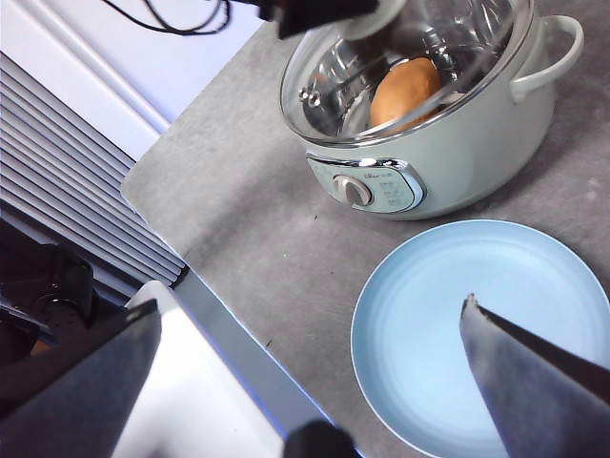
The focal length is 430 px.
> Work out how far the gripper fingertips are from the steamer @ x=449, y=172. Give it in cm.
26.9 cm
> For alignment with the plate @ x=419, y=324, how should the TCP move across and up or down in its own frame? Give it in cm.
right by 9.6 cm, down by 14.7 cm
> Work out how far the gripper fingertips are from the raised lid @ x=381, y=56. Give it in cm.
40.0 cm
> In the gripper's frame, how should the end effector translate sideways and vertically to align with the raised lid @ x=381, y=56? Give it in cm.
right by 7.6 cm, up by 7.6 cm
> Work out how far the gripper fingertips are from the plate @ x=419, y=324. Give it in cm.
27.4 cm
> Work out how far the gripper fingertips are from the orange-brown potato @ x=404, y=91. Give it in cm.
32.3 cm
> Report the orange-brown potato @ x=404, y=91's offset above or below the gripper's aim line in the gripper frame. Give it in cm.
up by 4.6 cm
